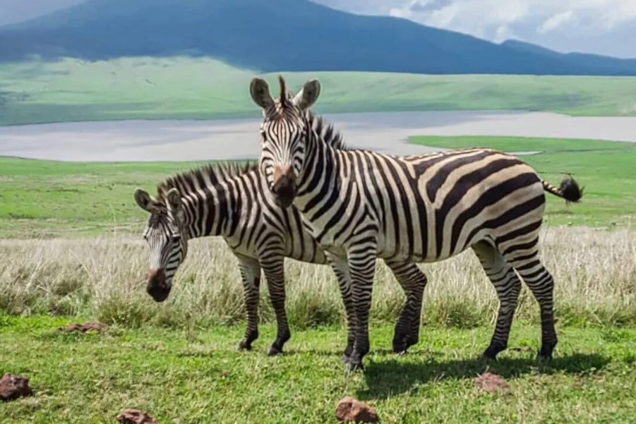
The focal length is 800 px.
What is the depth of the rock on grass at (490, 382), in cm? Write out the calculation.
Edges: (473, 379), (507, 386)
Real size ≈ 27.1 cm
Size in pixels = √((507 − 473)² + (386 − 379)²) = 35 px
Distance = focal length × real size ÷ size in pixels = 800 × 27.1 ÷ 35 = 619.4 cm
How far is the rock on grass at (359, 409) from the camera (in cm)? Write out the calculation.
Edges: (334, 413), (377, 413)
Real size ≈ 29.4 cm
Size in pixels = 377 − 334 = 43 px
Distance = focal length × real size ÷ size in pixels = 800 × 29.4 ÷ 43 = 547.0 cm
